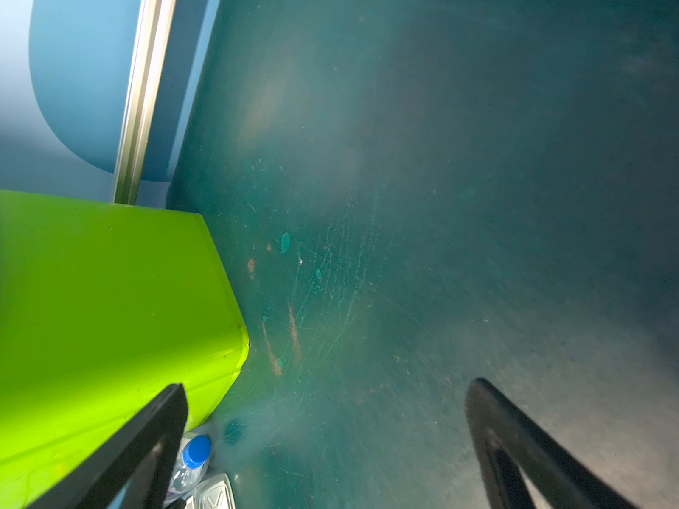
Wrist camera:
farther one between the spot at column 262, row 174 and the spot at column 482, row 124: the spot at column 262, row 174
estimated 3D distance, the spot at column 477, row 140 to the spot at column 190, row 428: 0.46 m
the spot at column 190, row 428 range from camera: 0.39 m
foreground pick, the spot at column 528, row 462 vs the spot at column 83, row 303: the spot at column 528, row 462
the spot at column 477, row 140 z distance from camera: 0.17 m
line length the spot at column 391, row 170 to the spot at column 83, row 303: 0.28 m
